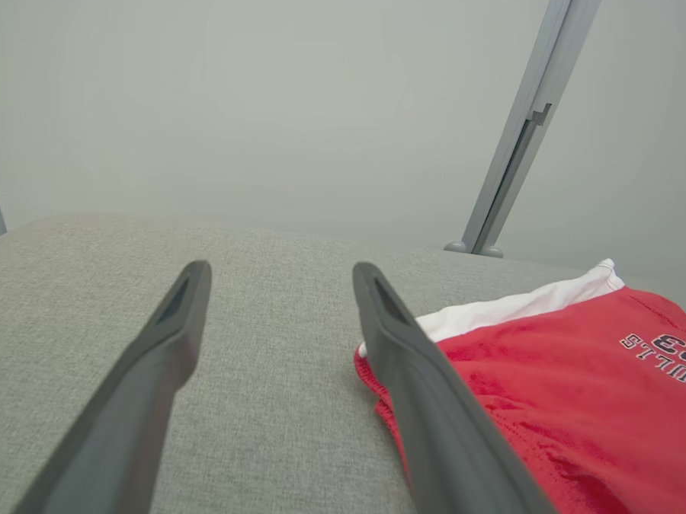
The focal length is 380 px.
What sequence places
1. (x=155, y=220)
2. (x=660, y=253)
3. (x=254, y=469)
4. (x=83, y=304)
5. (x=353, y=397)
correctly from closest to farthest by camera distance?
(x=254, y=469)
(x=353, y=397)
(x=83, y=304)
(x=155, y=220)
(x=660, y=253)

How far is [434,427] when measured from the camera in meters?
0.067

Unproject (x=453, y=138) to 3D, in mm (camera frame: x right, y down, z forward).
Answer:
(186, -203, 659)

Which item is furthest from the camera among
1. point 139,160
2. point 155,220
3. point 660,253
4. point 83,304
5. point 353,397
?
point 660,253

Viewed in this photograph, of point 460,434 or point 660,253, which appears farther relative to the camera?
point 660,253

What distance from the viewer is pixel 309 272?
0.346 metres

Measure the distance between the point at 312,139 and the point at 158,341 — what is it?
0.627 metres

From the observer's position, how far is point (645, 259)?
0.787 meters

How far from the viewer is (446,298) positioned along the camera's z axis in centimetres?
34.4

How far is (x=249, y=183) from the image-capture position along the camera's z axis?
69.6 cm

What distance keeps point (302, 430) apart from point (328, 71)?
1.834 ft

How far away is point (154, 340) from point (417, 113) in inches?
25.26

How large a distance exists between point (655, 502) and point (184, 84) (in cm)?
71.4

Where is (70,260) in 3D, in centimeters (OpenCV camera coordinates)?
(-24.4, 0.4, 30.6)

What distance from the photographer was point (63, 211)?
0.724m

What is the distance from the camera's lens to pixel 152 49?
572 mm

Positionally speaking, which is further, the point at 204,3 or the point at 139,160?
the point at 139,160

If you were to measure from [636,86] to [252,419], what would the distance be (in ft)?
2.456

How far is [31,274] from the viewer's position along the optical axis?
0.925 ft

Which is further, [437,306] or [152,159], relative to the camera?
[152,159]

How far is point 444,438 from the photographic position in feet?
0.212

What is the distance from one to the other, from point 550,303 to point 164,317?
0.321 metres

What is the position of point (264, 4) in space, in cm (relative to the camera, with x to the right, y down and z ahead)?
(-11.9, -38.8, 54.6)
